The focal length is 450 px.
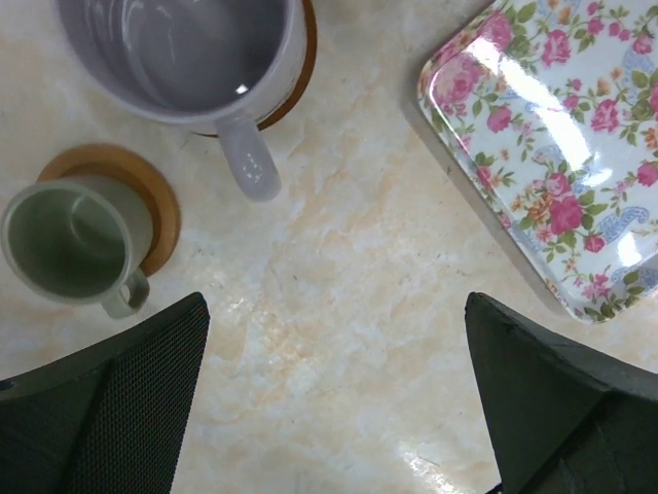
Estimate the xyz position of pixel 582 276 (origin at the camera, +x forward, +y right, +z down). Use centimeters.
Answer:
(30.3, 17.6, 2.0)

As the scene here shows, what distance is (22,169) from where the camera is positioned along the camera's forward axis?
0.900 ft

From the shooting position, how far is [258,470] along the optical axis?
34.6cm

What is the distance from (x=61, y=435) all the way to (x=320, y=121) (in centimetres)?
23.1

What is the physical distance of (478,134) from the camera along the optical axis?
27.3cm

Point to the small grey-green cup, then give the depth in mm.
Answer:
(70,242), 266 mm

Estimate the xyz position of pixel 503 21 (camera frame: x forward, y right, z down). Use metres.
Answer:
(0.254, 0.101, -0.131)

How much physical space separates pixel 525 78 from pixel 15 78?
0.301 m

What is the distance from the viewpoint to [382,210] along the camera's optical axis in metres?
0.289

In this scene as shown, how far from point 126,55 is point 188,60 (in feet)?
0.107

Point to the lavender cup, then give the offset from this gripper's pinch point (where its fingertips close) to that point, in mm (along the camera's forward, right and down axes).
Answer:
[181,51], offset (102, -86, -129)

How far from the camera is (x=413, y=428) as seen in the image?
339 mm

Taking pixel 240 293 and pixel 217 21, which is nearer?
pixel 217 21

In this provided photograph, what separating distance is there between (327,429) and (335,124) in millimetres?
224

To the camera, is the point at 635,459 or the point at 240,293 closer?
the point at 635,459

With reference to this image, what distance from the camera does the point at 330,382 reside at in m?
0.325

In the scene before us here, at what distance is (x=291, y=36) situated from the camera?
17.0cm

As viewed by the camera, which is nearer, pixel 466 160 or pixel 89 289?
pixel 89 289

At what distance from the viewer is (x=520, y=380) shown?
10.5 cm
